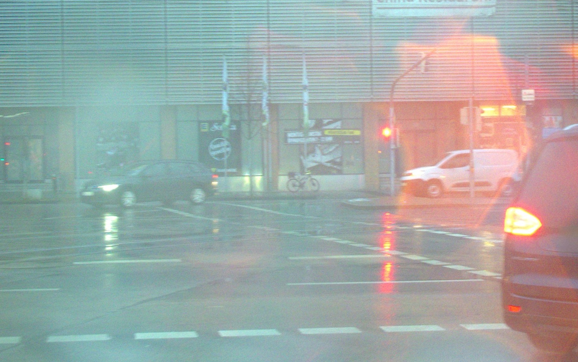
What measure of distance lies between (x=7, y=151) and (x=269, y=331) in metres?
51.7

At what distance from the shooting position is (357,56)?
56.2 m

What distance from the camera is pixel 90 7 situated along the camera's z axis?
55.9 metres

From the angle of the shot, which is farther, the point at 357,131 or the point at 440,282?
the point at 357,131

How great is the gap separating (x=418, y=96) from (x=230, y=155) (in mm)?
10358

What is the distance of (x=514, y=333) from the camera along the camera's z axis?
6.80 m

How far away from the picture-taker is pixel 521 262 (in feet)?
22.7

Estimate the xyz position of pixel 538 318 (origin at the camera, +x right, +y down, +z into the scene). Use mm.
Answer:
(1583, 862, 6807)

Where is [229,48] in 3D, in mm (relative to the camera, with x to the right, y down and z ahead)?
(-3110, -6885, 56270)

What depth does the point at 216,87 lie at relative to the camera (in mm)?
56106

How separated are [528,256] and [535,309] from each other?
0.37 m

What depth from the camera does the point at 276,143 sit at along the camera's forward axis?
187 ft

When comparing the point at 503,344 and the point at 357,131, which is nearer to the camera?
the point at 503,344

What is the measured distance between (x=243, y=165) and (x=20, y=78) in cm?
1243

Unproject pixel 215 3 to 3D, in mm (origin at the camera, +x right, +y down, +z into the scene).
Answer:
(-3811, -9166, 56114)

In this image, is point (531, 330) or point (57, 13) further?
point (57, 13)

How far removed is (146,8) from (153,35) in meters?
1.45

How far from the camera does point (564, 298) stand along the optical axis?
22.0ft

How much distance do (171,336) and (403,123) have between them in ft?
133

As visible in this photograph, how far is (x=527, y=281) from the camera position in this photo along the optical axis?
22.1 ft

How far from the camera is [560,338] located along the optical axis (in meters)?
6.74
